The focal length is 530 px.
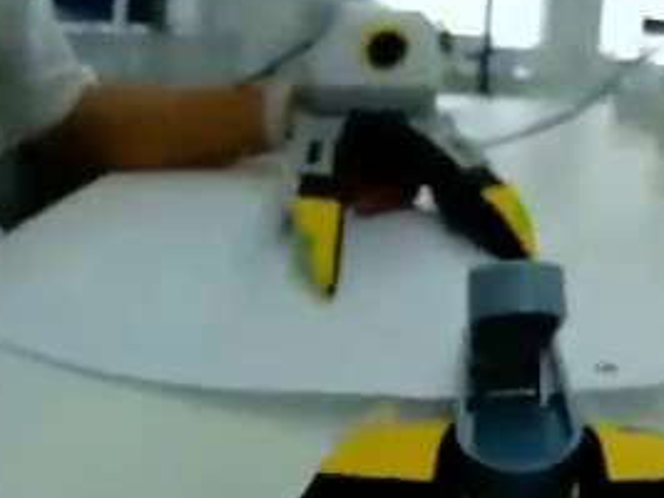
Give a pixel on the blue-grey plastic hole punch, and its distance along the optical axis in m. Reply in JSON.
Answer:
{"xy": [513, 399], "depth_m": 0.118}

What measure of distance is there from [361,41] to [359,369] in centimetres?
18.4

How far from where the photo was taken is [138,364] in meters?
0.176

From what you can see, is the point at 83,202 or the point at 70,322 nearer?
the point at 70,322

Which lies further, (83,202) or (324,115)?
(83,202)

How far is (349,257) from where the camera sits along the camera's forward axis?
26.3cm

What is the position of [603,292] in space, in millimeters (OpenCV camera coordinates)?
(116, 21, 209)

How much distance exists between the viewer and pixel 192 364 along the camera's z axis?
178 millimetres

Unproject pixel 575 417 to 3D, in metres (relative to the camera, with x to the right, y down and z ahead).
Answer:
(0.051, 0.039, 0.104)

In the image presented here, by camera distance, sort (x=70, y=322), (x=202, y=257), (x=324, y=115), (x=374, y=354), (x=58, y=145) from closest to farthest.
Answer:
(x=374, y=354), (x=70, y=322), (x=202, y=257), (x=324, y=115), (x=58, y=145)

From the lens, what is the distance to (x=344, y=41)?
0.276 meters

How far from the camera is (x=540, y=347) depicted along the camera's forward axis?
11.9 cm

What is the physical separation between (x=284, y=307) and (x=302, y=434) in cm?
7.8

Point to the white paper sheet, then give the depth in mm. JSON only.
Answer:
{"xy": [220, 300], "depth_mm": 222}

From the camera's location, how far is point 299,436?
0.466 feet

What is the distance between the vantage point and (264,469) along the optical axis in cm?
13.1

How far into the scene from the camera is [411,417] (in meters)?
0.147

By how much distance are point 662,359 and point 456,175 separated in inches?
5.99

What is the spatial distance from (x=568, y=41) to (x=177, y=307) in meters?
4.600
